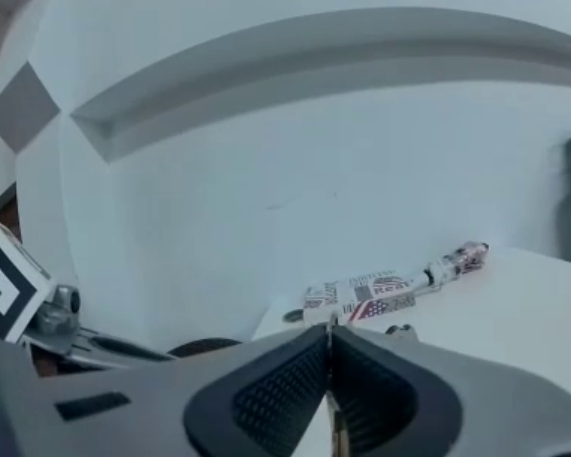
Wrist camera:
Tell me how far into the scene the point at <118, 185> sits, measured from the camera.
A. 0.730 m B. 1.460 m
A
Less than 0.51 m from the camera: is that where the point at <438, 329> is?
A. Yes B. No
A
